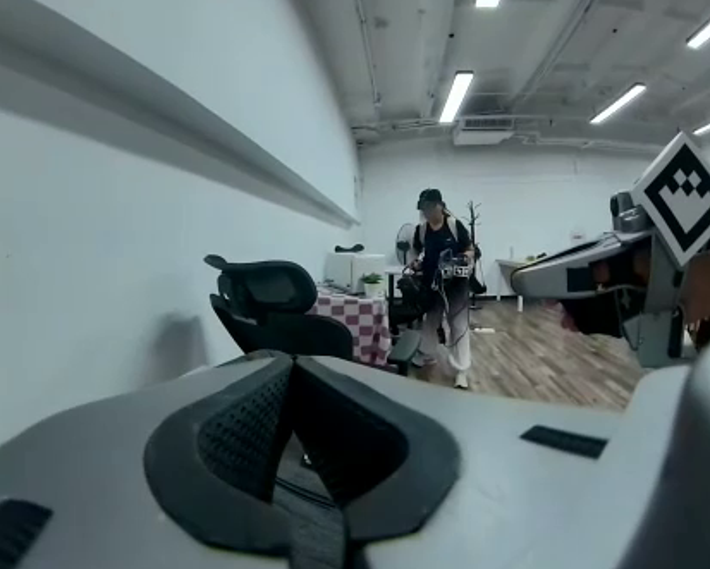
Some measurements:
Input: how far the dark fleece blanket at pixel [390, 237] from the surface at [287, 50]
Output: This image doesn't seem to have a dark fleece blanket in it.
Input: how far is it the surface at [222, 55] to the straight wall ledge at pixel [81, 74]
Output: 0.474 metres
